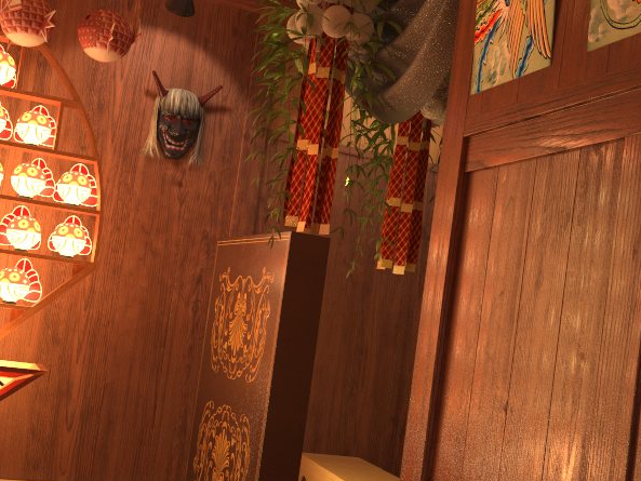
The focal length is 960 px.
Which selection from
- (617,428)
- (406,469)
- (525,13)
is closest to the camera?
(617,428)

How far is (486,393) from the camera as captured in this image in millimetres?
2358

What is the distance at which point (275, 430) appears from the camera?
3.23 m

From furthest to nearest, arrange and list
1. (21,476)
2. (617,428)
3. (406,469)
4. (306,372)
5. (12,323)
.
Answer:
(21,476) > (12,323) > (306,372) > (406,469) > (617,428)

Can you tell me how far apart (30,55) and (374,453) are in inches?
106

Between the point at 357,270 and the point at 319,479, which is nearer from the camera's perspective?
the point at 319,479

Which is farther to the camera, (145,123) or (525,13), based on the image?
(145,123)

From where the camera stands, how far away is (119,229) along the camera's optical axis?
472cm

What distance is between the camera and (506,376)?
7.50 ft

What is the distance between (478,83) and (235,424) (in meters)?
1.59

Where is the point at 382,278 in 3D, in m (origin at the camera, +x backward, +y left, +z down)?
(-5.20, -0.34, 0.21)

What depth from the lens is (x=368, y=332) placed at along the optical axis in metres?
5.15

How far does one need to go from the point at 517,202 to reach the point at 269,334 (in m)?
1.22

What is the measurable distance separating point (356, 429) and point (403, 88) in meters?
2.43

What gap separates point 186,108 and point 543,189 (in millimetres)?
2809

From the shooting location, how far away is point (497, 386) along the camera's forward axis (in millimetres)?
2316

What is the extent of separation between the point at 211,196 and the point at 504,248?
2.70m

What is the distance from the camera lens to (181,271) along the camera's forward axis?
15.8ft

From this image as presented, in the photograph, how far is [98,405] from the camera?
15.2ft

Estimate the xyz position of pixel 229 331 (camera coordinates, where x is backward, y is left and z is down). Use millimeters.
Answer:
(-3686, 351, 352)

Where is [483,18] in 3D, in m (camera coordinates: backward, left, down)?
(-2.61, -0.44, -0.60)

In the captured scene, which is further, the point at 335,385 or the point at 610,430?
the point at 335,385

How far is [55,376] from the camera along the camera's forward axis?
458 centimetres
